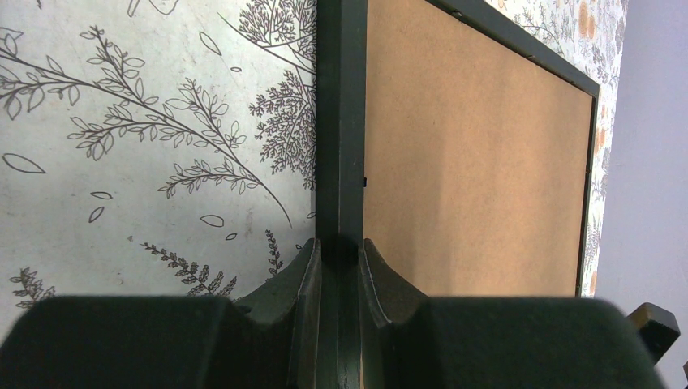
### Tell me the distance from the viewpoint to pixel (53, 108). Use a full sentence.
The distance between the lens and pixel (53, 108) is 0.089 m.

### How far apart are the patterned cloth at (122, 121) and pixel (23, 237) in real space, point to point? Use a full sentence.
Taking depth into account, the patterned cloth at (122, 121) and pixel (23, 237) are 0.038 m apart.

